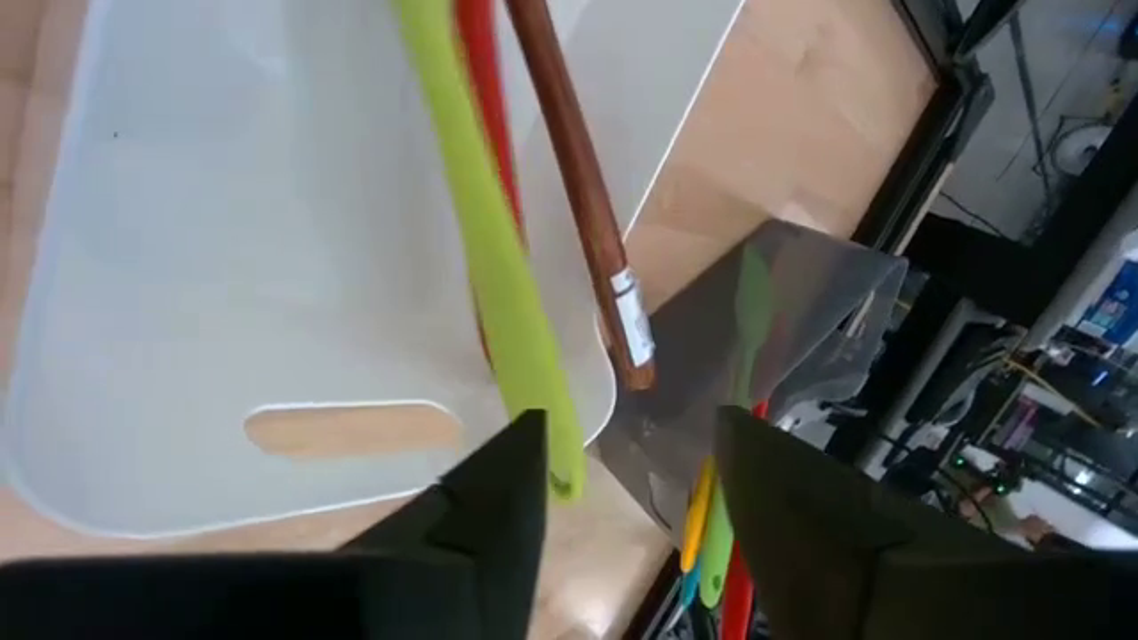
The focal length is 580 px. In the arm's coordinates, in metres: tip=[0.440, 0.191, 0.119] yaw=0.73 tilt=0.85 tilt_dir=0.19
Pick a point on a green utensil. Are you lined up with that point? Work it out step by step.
Green utensil: pixel (489, 233)
Where the gripper would land if lowered vertically: (342, 206)
Error right in the picture ≈ 0.011 m
Error up in the picture ≈ 0.013 m (as if seen from straight overhead; perspective puts the point's pixel below the landing spot)
Picture right, in the arm's axes = (cos(yaw), sin(yaw)) = (cos(0.73), sin(0.73)) = (0.745, 0.667)
Picture up, in the arm's axes = (-sin(yaw), cos(yaw)) = (-0.667, 0.745)
Move = error right × picture right + error up × picture up = 0.011 × (0.745, 0.667) + 0.013 × (-0.667, 0.745) = (0.000, 0.017) m
Goal = tip + move = (0.440, 0.191) + (0.000, 0.017) = (0.440, 0.208) m
Distance to move = √(0.000² + 0.017²) = 0.017 m
Lined up (within 0.02 m)? 0.017 < 0.02, so yes
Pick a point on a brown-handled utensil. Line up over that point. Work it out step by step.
Brown-handled utensil: pixel (578, 169)
Where the gripper would land if lowered vertically: (342, 206)
Error right in the picture ≈ 0.045 m
Error up in the picture ≈ 0.016 m
Picture right, in the arm's axes = (cos(yaw), sin(yaw)) = (cos(0.73), sin(0.73)) = (0.745, 0.667)
Picture up, in the arm's axes = (-sin(yaw), cos(yaw)) = (-0.667, 0.745)
Move = error right × picture right + error up × picture up = 0.045 × (0.745, 0.667) + 0.016 × (-0.667, 0.745) = (0.023, 0.042) m
Goal = tip + move = (0.440, 0.191) + (0.023, 0.042) = (0.463, 0.233) m
Distance to move = √(0.023² + 0.042²) = 0.048 m
Lined up to begin with (within 0.02 m)? 0.048 ≥ 0.02, so no
